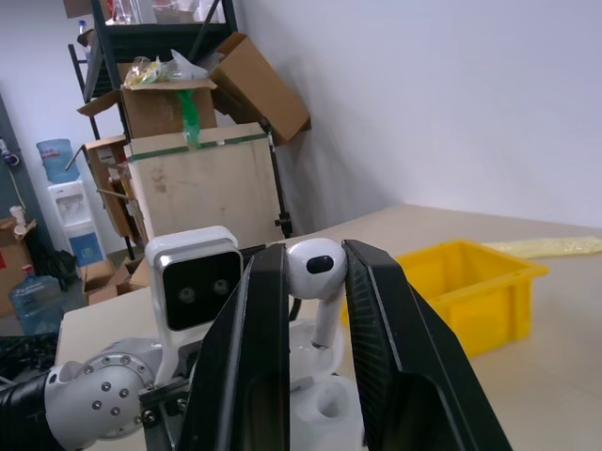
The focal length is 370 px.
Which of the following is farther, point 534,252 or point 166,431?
point 534,252

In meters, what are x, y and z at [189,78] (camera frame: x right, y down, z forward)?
(-0.275, -0.380, 0.954)

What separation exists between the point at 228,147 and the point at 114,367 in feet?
2.86

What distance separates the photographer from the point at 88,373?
0.23m

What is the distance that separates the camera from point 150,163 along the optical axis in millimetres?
962

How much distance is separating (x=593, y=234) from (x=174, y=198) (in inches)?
36.03

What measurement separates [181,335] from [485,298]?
296 millimetres

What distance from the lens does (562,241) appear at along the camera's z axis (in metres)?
0.58

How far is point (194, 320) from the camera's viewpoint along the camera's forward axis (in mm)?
192

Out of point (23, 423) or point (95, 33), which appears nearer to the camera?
point (23, 423)

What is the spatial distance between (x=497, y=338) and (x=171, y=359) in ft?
1.06

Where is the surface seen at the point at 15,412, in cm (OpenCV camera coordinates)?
(-17.2, 11.5, 22.5)

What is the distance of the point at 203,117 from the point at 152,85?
15.6 cm

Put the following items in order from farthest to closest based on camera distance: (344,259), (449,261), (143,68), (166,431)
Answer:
(143,68), (449,261), (166,431), (344,259)

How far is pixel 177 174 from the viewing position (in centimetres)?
99.4

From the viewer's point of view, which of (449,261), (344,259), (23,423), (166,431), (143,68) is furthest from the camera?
(143,68)

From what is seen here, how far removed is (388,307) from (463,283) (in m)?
0.47

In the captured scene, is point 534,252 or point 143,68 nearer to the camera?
point 534,252

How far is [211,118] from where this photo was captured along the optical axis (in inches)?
40.25

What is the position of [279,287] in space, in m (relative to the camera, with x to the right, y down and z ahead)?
(-0.003, 0.012, 0.074)

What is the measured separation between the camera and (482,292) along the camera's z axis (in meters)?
0.35

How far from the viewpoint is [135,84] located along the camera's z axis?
0.92 meters

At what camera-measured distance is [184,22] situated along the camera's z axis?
1340mm
